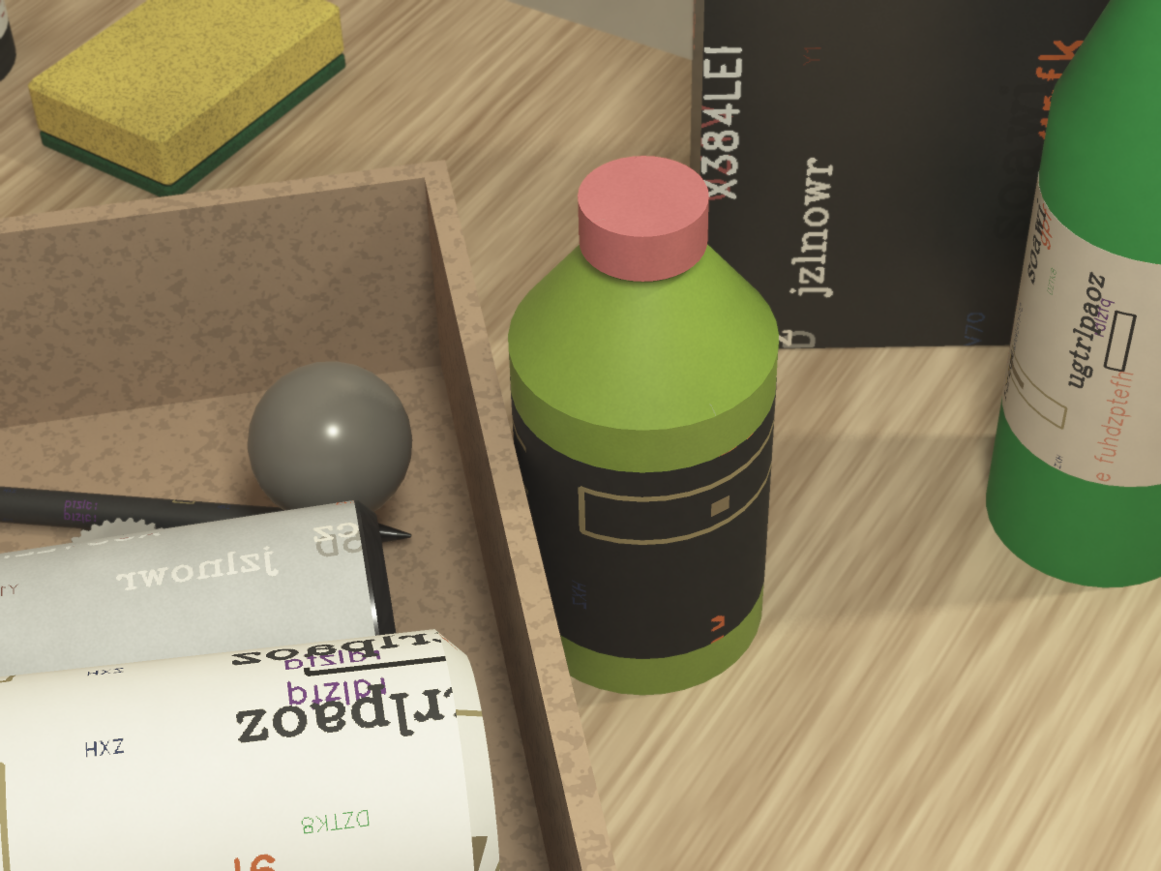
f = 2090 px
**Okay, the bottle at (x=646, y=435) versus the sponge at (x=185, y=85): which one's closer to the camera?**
The bottle

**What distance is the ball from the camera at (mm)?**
Approx. 527 millimeters

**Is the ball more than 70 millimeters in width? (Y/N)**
N

